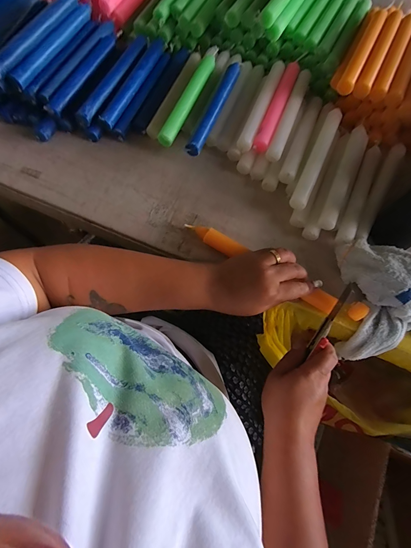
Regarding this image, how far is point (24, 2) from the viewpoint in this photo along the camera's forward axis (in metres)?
0.461

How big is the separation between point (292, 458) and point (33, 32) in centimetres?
65.7

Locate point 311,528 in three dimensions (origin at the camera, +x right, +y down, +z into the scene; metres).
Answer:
(0.100, 0.241, 0.266)

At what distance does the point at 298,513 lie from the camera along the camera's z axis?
0.268 meters

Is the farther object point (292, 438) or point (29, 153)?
point (29, 153)

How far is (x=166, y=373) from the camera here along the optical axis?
0.253 meters

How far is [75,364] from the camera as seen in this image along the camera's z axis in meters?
0.203

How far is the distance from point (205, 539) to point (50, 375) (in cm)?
14.2

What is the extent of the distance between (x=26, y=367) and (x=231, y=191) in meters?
0.338

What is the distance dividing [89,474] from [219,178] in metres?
0.386

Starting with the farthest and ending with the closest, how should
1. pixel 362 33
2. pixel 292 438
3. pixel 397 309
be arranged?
1. pixel 362 33
2. pixel 397 309
3. pixel 292 438

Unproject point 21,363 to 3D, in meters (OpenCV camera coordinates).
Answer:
(-0.128, 0.062, 0.193)

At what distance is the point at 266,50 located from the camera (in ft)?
1.612

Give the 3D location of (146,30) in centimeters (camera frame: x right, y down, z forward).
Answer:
(-10.2, -42.5, 48.5)

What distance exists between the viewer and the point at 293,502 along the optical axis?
27.2cm

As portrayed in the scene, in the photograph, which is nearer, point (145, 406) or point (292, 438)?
point (145, 406)

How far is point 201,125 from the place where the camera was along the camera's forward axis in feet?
1.331

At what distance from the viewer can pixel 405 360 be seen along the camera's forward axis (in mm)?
374

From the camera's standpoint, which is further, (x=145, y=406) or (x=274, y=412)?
(x=274, y=412)

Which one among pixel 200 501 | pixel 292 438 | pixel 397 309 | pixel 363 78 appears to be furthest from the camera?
pixel 363 78

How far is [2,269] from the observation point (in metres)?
0.262

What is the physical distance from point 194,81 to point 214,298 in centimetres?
35.5

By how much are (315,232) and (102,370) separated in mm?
313
